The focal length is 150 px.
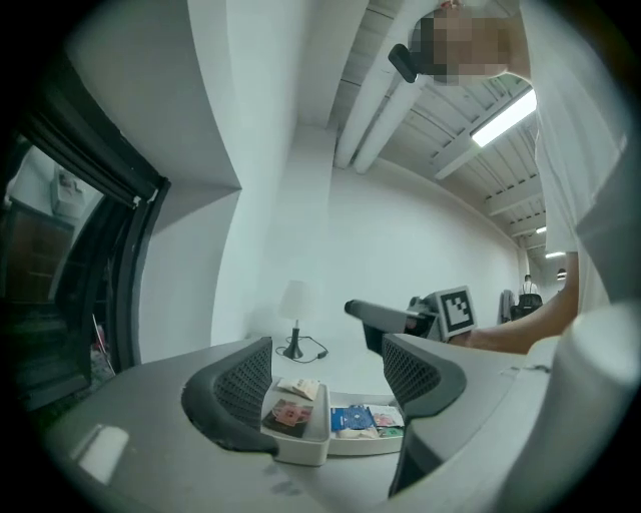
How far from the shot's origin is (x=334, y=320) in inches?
45.53

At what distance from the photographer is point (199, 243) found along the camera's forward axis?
35.4 cm

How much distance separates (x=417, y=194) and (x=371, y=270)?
3.927 ft

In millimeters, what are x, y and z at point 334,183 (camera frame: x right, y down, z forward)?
(111, -734, 1410)

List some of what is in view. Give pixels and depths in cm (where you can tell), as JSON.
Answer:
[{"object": "pinkish-brown packet", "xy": [291, 414]}, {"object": "blue packet", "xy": [353, 418]}, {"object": "cream packet", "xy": [298, 388], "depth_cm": 30.2}]

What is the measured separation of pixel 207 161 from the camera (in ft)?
0.94

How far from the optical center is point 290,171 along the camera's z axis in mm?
1122

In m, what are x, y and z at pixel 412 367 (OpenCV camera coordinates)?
(0.054, 0.067, 0.072)

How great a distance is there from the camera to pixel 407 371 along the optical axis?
7.6cm

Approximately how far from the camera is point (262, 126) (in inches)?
16.24

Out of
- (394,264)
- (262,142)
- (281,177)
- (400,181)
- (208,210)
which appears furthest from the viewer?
(400,181)

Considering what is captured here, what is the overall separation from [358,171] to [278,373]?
1792mm

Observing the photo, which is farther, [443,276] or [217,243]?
[443,276]

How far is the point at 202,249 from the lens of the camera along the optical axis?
354 mm

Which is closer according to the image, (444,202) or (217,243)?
(217,243)

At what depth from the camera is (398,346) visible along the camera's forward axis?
91 mm

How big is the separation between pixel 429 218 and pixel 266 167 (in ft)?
5.96

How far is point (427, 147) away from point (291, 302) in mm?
2387
